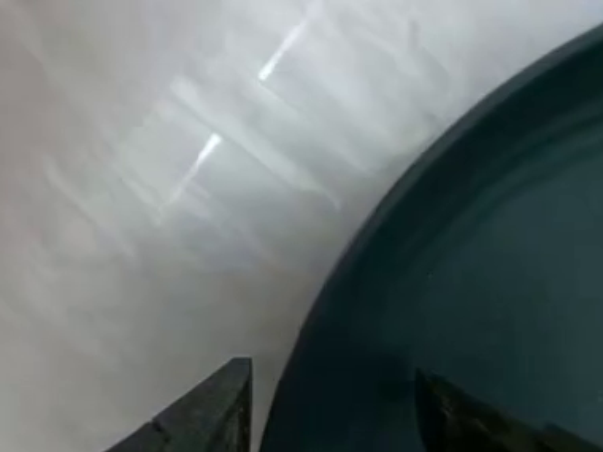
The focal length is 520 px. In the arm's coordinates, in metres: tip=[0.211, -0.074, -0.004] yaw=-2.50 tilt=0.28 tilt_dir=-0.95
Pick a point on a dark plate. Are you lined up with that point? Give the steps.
Dark plate: pixel (557, 275)
Going straight down, the gripper lands at: (326, 371)
Offset right in the image ≈ 0.051 m
Offset up in the image ≈ 0.021 m
Image right, in the arm's axes = (cos(yaw), sin(yaw)) = (cos(-2.50), sin(-2.50)) = (-0.801, -0.598)
Image up, in the arm's axes = (-sin(yaw), cos(yaw)) = (0.598, -0.801)
Move = offset right × image right + offset up × image up = 0.051 × (-0.801, -0.598) + 0.021 × (0.598, -0.801) = (-0.028, -0.047) m
New position = tip + move = (0.211, -0.074) + (-0.028, -0.047) = (0.183, -0.121) m
Distance to move = √((-0.028)² + (-0.047)²) = 0.055 m
Lined up (within 0.02 m)? 0.055 ≥ 0.02, so no
